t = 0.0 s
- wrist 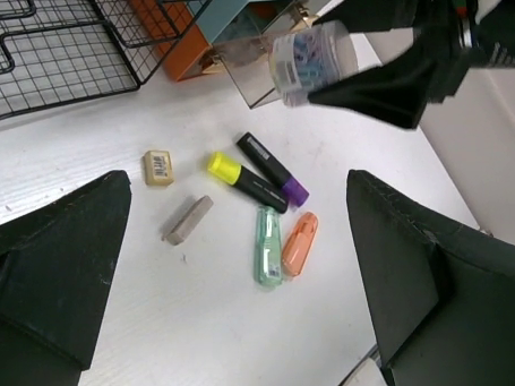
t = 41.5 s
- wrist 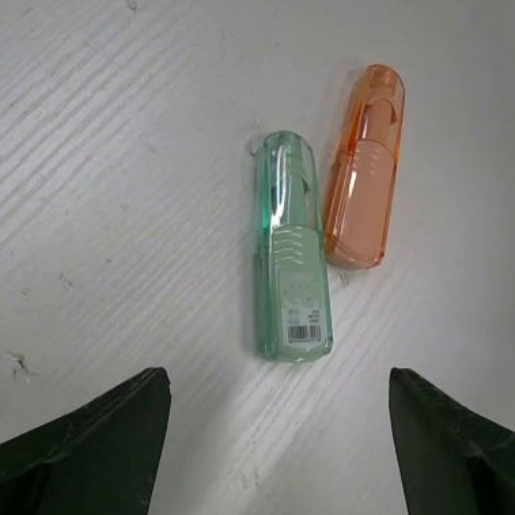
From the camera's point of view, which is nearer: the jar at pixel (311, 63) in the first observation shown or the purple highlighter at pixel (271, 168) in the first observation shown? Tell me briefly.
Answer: the jar
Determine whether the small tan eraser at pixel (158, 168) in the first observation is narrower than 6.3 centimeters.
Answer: yes
